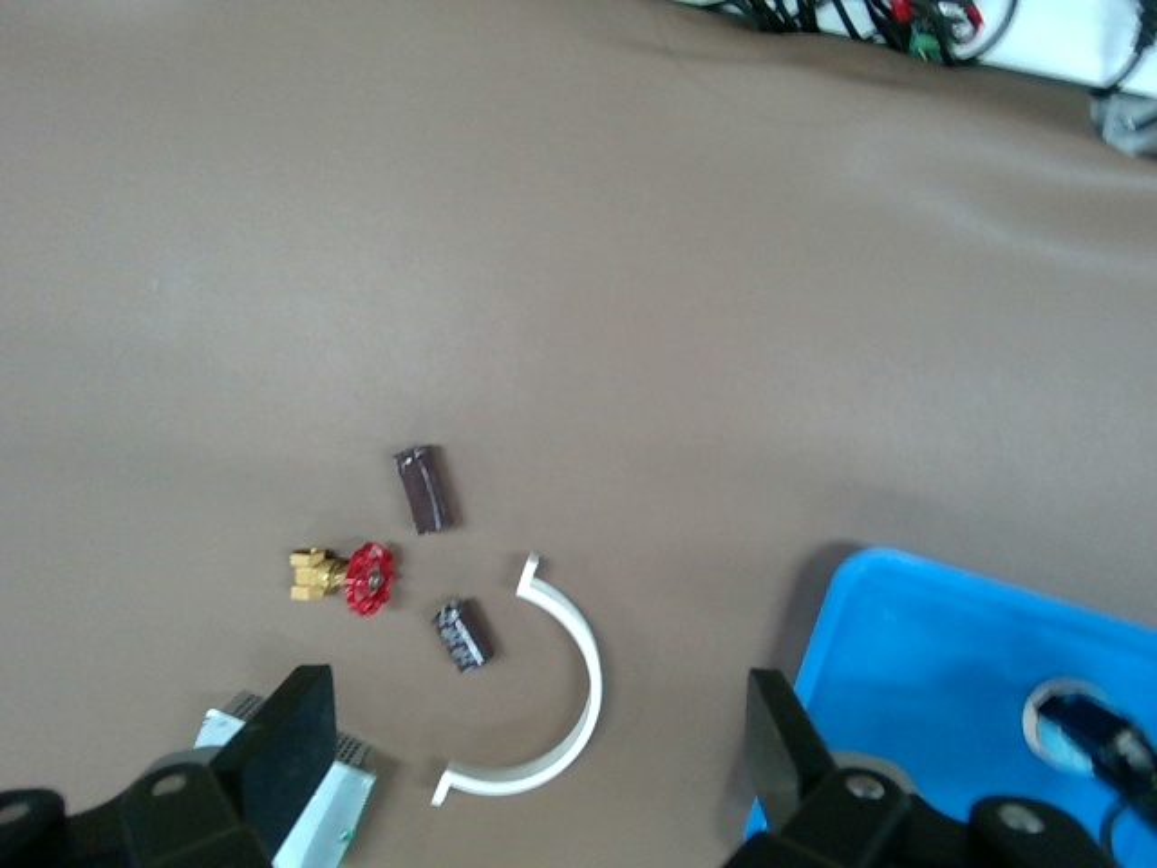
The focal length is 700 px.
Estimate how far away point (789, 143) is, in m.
0.510
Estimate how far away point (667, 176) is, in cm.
51.1
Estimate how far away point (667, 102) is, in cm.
50.8
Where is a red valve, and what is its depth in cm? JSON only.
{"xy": [371, 565], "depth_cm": 49.7}
